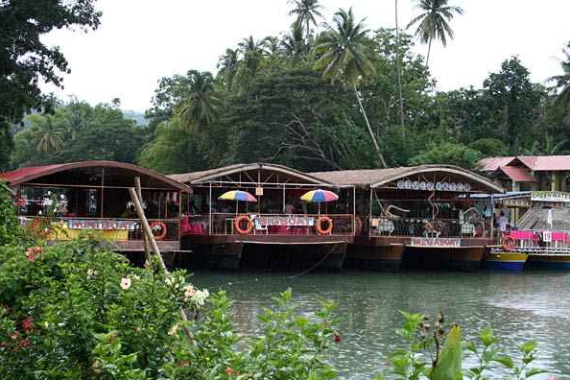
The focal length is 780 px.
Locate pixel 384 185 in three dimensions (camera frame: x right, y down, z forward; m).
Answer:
(3.17, -0.14, 24.76)

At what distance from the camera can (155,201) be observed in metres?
26.6

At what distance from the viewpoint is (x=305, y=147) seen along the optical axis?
130 ft

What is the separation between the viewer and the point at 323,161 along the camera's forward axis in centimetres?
4184

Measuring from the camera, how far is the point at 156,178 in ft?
68.1

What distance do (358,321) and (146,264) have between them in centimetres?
985

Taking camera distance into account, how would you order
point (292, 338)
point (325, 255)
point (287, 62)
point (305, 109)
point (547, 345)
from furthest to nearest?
point (287, 62) > point (305, 109) > point (325, 255) > point (547, 345) > point (292, 338)

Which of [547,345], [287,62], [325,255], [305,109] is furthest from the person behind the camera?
[287,62]

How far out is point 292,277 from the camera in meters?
22.1

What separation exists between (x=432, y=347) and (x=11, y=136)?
101ft

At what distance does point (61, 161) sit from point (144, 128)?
21.6 feet

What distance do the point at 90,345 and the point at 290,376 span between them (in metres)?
1.22

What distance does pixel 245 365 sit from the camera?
425 cm

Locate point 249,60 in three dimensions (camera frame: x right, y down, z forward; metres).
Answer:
(-2.11, -7.59, 45.87)

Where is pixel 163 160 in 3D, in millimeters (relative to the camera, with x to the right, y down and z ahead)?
(-7587, -1829, 48746)

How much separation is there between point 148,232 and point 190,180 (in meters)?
14.9

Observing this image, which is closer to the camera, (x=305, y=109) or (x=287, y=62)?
(x=305, y=109)

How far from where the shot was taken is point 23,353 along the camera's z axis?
186 inches

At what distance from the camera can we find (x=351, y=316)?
15138 millimetres

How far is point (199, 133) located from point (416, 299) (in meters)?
29.6

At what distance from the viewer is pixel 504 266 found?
82.0 feet

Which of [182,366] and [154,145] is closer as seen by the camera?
[182,366]

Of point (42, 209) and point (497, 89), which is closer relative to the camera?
point (42, 209)
